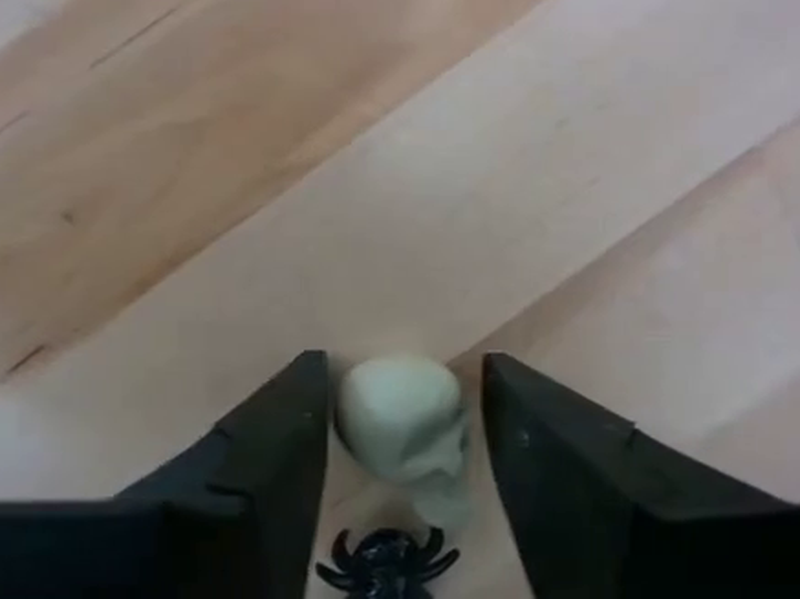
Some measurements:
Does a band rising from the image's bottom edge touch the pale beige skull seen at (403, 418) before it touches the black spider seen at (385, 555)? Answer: no
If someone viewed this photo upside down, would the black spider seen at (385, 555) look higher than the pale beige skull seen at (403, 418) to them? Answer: yes
